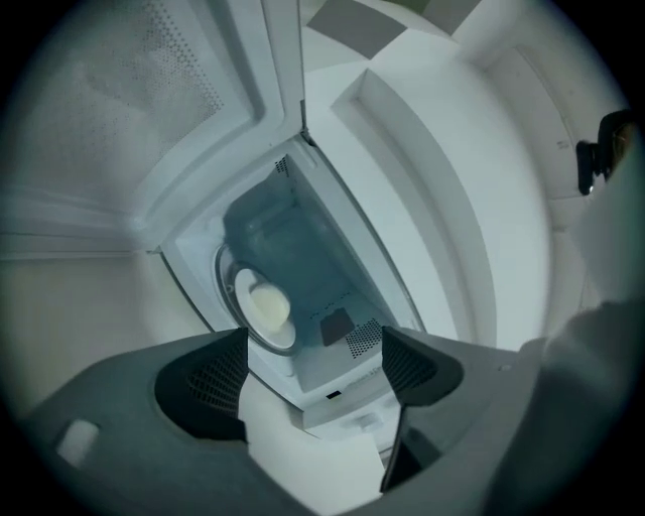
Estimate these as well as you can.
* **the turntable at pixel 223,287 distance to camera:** 18.4cm.
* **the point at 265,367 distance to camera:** 17.4cm.
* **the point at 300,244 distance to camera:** 42.1cm.
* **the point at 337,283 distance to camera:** 42.7cm.
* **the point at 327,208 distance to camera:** 16.1cm.
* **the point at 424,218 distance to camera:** 53.5cm.
